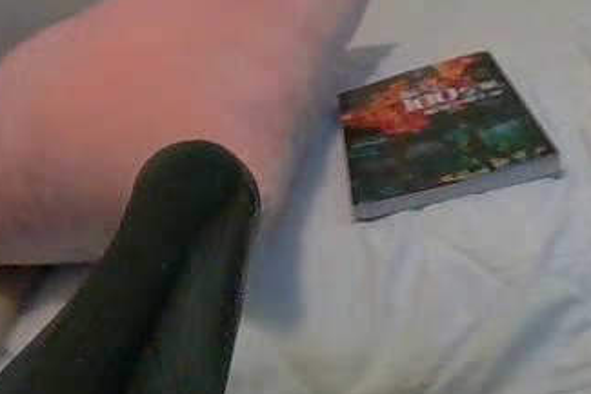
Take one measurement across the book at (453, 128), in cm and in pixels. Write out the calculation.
Actual size: about 13.7 cm
Edge pixels: (346, 154), (528, 111)
Apparent size = sqrt((528 - 346)^2 + (154 - 111)^2) = 187 px
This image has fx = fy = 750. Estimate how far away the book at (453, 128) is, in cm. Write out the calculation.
Depth = focal length * actual size / apparent size = 750 * 13.7 / 187 = 54.9 cm
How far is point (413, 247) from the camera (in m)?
0.455
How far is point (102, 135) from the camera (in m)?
0.423
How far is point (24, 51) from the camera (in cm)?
50.3
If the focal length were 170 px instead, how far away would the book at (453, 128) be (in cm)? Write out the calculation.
Depth = focal length * actual size / apparent size = 170 * 13.7 / 187 = 12.5 cm
